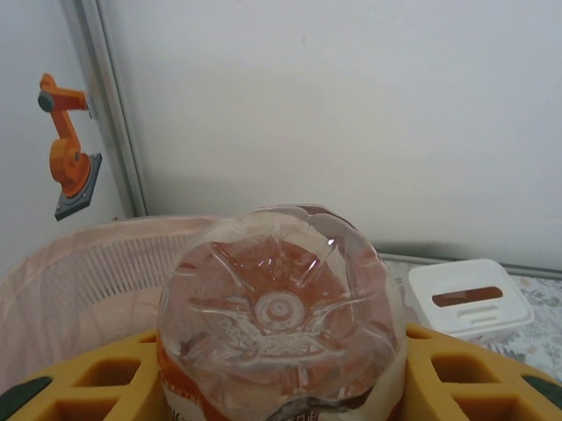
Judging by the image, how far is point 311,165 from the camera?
0.60 meters

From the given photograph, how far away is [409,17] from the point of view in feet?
1.39

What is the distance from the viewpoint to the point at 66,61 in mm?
398

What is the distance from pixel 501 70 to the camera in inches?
18.19

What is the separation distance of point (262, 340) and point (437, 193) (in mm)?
638

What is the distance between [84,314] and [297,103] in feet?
1.27

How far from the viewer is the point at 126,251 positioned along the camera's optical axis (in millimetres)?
351

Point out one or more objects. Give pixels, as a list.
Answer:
- clear bottle (281, 307)

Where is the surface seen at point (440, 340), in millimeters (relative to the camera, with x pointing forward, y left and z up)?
(76, -36, -29)

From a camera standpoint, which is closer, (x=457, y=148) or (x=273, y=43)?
(x=273, y=43)

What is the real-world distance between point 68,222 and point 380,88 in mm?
463

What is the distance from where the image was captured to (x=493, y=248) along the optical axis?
727 millimetres

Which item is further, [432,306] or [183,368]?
[432,306]

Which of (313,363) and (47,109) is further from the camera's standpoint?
(47,109)

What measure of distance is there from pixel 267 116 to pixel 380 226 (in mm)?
329

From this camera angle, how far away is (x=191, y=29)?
1.488 ft

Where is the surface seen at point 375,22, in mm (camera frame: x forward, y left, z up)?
(432, -124, 237)

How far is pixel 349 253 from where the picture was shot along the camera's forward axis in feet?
0.25
